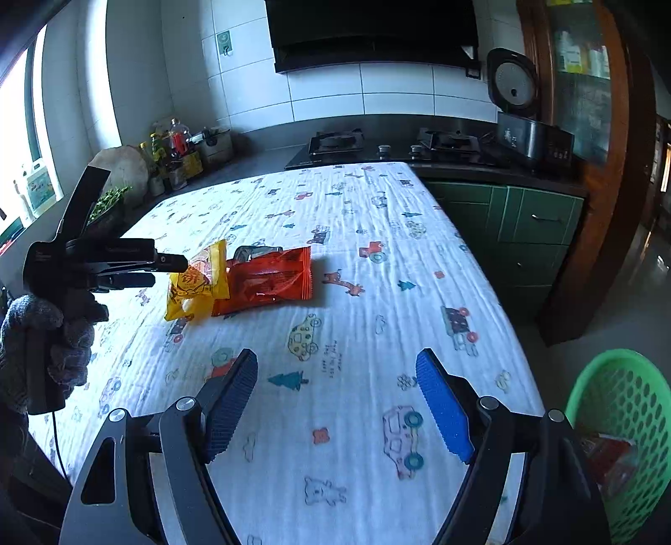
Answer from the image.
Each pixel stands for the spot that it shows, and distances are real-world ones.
Compute the norm of the vector from pixel column 393, row 115 to pixel column 414, row 326. A rough figure will do. 1.10 m
Please give distance of pixel column 521, row 329 from pixel column 480, row 219. A rough figure will do. 0.68 m
Tell me how far into the scene pixel column 480, row 219 sits, measured from the camera. A rough figure will do. 0.71 m
From the camera, how far is pixel column 249, row 216? A rough figure will do. 0.44 m
Out of pixel column 205, row 287 and pixel column 521, row 329, which is closer in? pixel column 205, row 287
Camera distance of pixel column 414, row 326? A rough figure will do. 0.21 m
